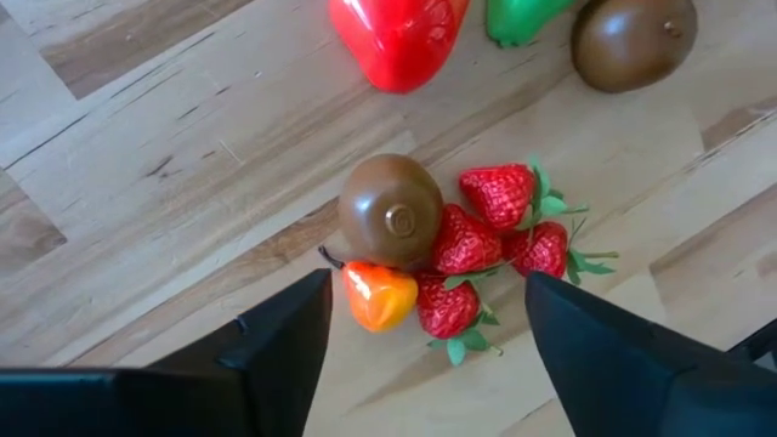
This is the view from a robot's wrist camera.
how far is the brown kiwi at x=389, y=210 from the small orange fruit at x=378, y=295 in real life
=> Straight line: 1.5 in.
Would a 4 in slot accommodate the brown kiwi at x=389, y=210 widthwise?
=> yes
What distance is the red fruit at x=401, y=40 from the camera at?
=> About 6.0 in from the camera.
